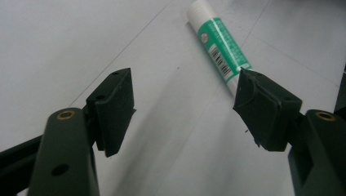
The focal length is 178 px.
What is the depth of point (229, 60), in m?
0.147
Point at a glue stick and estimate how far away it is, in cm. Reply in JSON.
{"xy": [218, 42], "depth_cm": 15.2}
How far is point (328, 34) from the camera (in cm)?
21.4
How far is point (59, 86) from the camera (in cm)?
14.4
